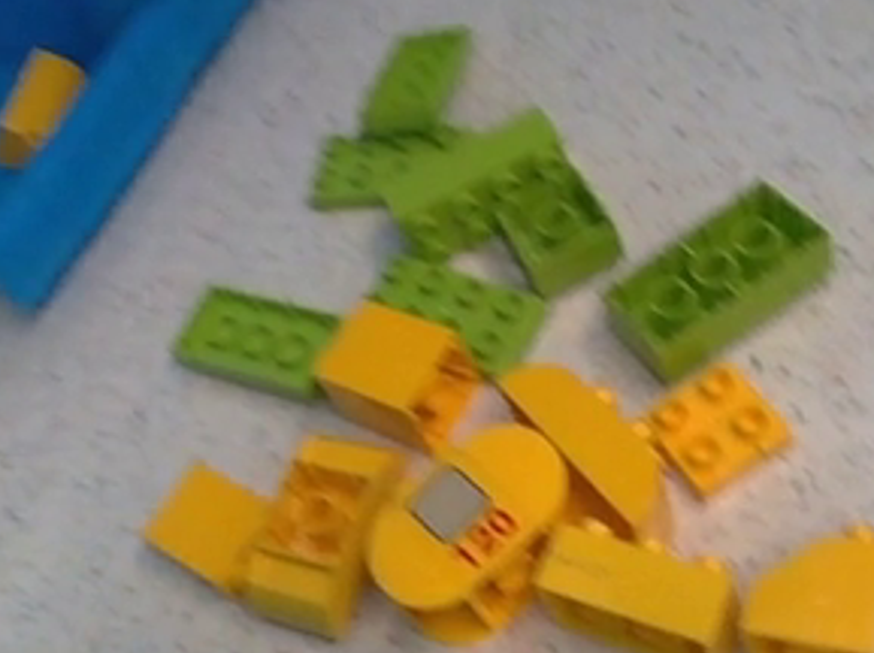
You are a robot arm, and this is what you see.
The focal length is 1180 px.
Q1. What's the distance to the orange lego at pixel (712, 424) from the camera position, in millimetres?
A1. I'd estimate 343 mm.

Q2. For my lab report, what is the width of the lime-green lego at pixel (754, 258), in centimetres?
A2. I'd say 3.7 cm.

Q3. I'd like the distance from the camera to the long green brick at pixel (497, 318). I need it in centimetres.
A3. The camera is 39.5 cm from the long green brick at pixel (497, 318).

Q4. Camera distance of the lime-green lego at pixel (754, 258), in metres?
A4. The depth is 0.357 m.

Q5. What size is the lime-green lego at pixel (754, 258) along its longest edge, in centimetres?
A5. I'd put the lime-green lego at pixel (754, 258) at 6.8 cm.

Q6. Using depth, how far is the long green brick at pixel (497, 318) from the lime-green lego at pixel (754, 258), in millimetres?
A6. Around 84 mm, point to point.

